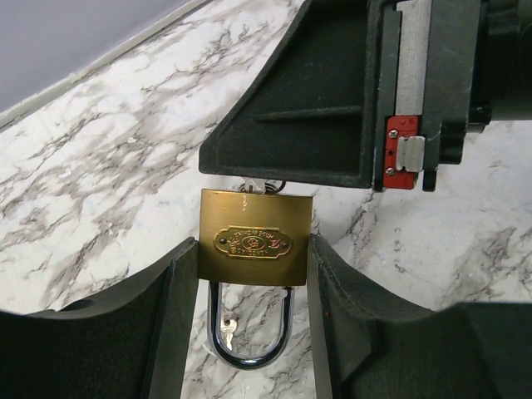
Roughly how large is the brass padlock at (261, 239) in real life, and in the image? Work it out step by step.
Physical size: about 4.5 cm
Endpoints: (199, 235), (308, 242)
Size in the image = sqrt((308 - 199)^2 + (242 - 235)^2) = 109 px
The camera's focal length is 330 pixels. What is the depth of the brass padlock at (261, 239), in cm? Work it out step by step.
Distance = focal length * physical size / size in the image = 330 * 4.5 / 109 = 13.6 cm
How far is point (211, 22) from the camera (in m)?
0.473
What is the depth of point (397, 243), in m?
0.298
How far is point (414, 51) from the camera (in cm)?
8.2
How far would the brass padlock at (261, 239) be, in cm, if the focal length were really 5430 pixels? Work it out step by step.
Distance = focal length * physical size / size in the image = 5430 * 4.5 / 109 = 224.2 cm
